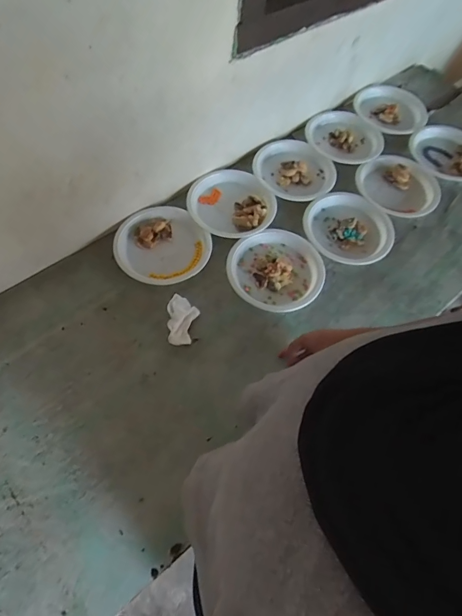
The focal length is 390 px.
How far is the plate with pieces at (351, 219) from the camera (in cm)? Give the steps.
Edge pixels: (303, 228), (394, 229)
True size ≈ 21.2 cm
Size in the image = √((394 − 303)² + (229 − 228)²) = 91 px
Distance = focal length × true size / size in the image = 390 × 21.2 / 91 = 90.9 cm
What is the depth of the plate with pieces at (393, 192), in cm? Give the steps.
Edge pixels: (361, 164), (431, 212)
True size ≈ 21.7 cm
Size in the image = √((431 − 361)² + (212 − 164)²) = 85 px
Distance = focal length × true size / size in the image = 390 × 21.7 / 85 = 99.6 cm
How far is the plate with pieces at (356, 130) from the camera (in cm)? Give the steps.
Edge pixels: (313, 116), (376, 157)
True size ≈ 20.9 cm
Size in the image = √((376 − 313)² + (157 − 116)²) = 75 px
Distance = focal length × true size / size in the image = 390 × 20.9 / 75 = 108.7 cm
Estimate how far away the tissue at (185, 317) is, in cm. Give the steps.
Edge pixels: (177, 294), (177, 346)
True size ≈ 10.2 cm
Size in the image = 346 − 294 = 52 px
Distance = focal length × true size / size in the image = 390 × 10.2 / 52 = 76.5 cm
